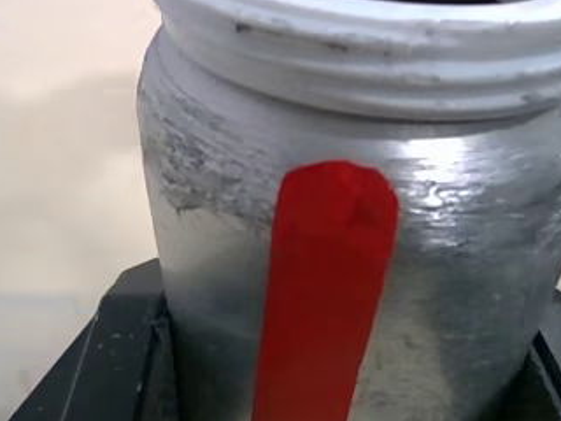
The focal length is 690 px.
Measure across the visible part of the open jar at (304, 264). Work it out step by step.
Real size ≈ 3.8 cm
Edges: (161, 254), (554, 283)
Apparent size = √((554 - 161)² + (283 - 254)²) = 394 px
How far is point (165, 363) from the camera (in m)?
0.073
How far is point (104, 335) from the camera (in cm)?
7.2
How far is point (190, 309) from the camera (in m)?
0.068
